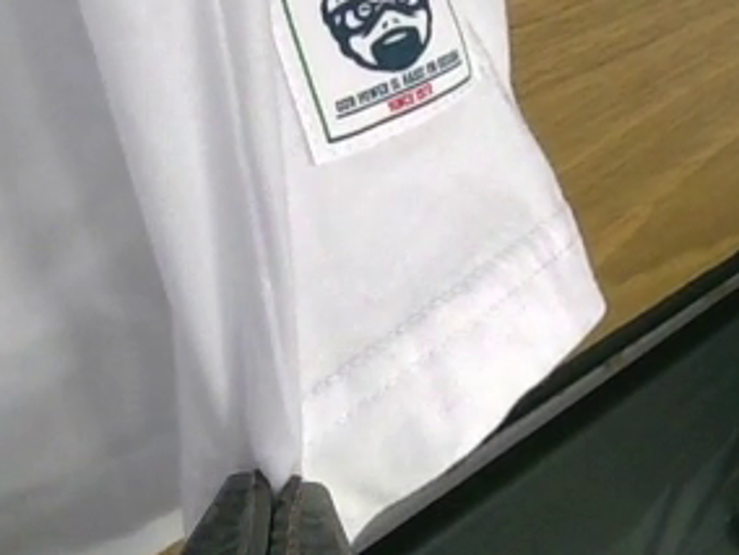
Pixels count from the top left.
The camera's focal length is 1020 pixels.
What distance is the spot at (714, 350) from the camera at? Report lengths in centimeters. approximately 28.9 cm
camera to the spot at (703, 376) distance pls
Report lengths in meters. approximately 0.288 m
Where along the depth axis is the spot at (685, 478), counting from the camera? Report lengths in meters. approximately 0.292 m
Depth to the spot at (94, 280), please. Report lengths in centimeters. approximately 15.2 cm
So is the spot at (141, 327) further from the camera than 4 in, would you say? yes
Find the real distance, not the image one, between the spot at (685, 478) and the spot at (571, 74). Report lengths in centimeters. approximately 12.9 cm
